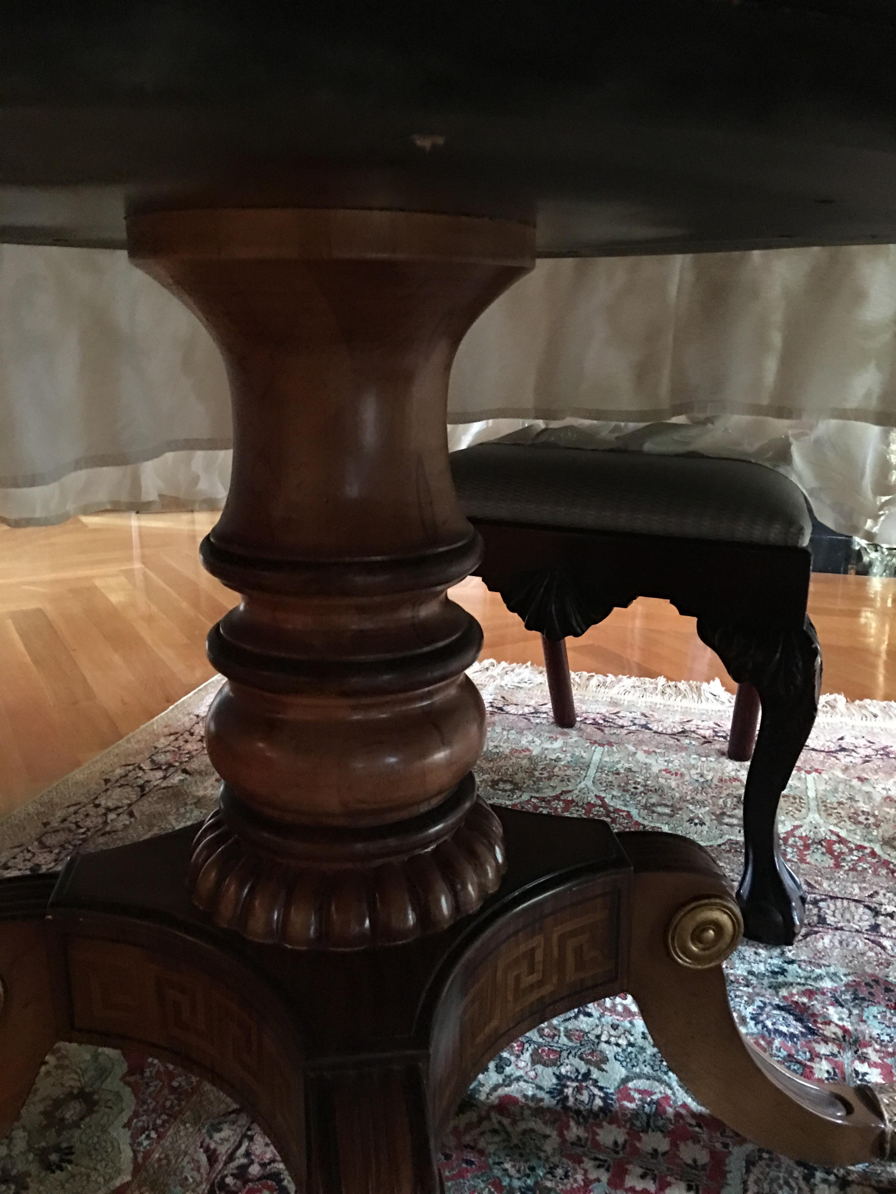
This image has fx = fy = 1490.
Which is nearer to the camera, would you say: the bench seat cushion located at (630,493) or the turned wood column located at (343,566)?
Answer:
turned wood column
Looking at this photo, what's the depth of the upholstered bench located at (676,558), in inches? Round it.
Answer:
60
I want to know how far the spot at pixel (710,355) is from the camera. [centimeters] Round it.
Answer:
195
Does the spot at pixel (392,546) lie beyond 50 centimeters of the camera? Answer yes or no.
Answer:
Yes
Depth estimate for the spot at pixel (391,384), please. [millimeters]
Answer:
1083
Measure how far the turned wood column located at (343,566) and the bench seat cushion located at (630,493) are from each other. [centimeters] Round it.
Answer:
55
